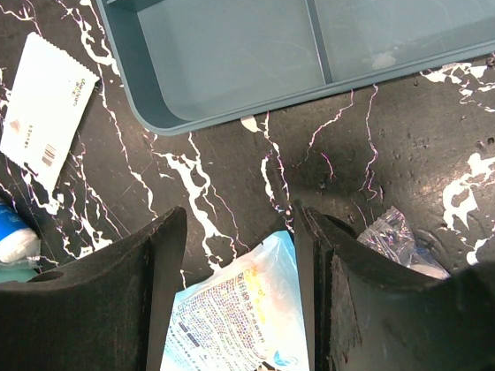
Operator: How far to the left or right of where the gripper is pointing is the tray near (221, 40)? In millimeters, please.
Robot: left by 11
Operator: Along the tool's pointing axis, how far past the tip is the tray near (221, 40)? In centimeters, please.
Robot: 10.1
